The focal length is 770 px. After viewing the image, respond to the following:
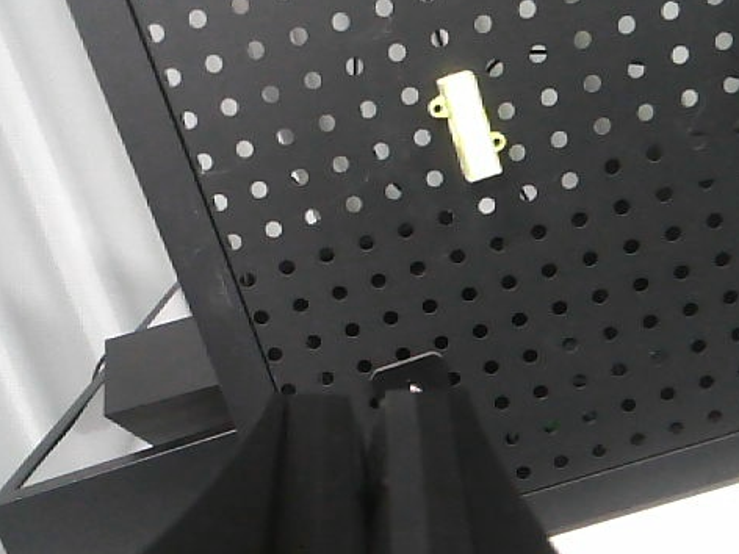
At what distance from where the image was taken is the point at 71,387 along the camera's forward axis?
1039 mm

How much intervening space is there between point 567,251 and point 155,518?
0.21m

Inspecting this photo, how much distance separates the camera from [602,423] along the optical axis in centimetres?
30.4

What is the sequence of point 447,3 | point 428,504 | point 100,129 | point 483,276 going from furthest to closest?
point 100,129 > point 483,276 > point 447,3 > point 428,504

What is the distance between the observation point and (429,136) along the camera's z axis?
274 millimetres

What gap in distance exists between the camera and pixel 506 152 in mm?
275

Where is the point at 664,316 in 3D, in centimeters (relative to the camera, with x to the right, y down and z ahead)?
(11.1, 1.5, 29.3)

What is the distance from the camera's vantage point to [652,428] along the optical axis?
0.30 m

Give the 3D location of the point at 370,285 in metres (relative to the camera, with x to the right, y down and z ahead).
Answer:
(0.000, 0.003, 0.287)

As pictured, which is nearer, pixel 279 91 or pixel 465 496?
pixel 465 496

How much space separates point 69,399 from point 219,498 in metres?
1.04

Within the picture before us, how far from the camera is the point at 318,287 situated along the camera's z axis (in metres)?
0.29

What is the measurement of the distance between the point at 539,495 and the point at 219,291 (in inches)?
5.89

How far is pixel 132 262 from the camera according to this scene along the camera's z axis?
1009 mm

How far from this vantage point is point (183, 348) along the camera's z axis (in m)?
0.35

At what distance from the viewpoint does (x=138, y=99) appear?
0.27 meters

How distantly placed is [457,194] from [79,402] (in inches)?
11.69

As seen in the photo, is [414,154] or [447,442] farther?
[414,154]

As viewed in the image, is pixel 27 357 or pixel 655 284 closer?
pixel 655 284

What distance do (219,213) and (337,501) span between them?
205mm

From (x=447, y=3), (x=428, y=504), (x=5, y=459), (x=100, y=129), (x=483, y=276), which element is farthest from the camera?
(x=5, y=459)

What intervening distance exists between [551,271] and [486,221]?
33mm

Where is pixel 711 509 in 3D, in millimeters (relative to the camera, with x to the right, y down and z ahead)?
(134, 91, 309)
